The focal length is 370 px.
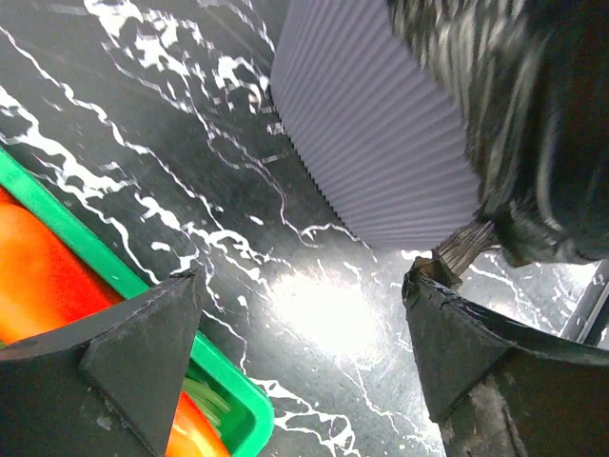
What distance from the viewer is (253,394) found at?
207mm

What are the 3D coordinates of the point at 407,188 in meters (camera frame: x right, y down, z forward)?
(0.054, -0.023, 0.198)

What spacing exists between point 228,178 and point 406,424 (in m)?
0.241

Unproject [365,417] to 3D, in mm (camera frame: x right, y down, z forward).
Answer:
(47, 145, 289)

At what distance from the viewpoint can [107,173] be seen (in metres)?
0.248

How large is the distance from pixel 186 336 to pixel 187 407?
0.244ft

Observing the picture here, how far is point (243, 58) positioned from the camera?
0.286 meters

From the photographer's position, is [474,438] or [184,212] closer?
[474,438]

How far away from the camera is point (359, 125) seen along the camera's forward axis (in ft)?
0.653

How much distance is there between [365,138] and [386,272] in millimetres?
140

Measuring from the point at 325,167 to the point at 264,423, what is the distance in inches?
6.52

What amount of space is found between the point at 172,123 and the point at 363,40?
0.520ft

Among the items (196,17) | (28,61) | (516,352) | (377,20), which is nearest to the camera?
(516,352)

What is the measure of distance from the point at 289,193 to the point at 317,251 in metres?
0.050

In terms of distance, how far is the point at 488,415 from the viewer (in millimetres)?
82

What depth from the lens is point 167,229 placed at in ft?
0.842

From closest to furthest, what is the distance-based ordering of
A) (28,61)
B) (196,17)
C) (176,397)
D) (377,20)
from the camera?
(176,397) < (377,20) < (28,61) < (196,17)

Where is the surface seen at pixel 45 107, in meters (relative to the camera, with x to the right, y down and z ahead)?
(-0.171, -0.082, 0.240)

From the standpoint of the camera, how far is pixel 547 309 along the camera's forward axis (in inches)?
14.12

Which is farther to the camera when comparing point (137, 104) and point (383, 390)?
point (383, 390)

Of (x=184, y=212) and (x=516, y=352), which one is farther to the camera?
(x=184, y=212)

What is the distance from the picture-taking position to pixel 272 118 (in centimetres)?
28.9

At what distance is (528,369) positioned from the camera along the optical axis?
6.8 cm
